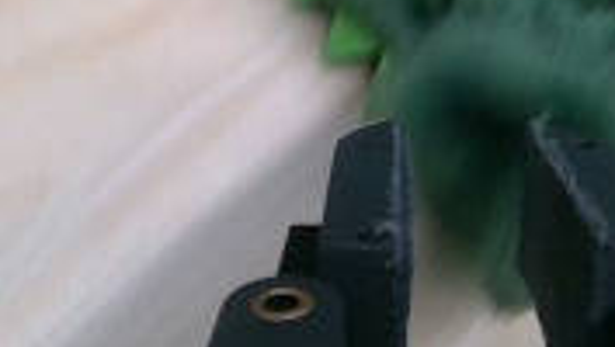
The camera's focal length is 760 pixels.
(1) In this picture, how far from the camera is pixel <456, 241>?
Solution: The camera is 7.2 inches from pixel <456, 241>.
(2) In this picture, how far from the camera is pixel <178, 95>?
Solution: The camera is 7.6 inches from pixel <178, 95>.
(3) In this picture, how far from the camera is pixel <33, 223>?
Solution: The camera is 6.7 inches from pixel <33, 223>.
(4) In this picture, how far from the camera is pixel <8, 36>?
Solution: The camera is 7.7 inches from pixel <8, 36>.
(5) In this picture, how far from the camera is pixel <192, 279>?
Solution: The camera is 6.6 inches from pixel <192, 279>.
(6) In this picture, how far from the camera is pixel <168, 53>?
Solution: The camera is 7.9 inches from pixel <168, 53>.
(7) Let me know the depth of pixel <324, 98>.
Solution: Roughly 7.9 inches from the viewpoint.
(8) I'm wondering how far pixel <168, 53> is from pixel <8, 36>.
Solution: Straight line: 1.5 inches.
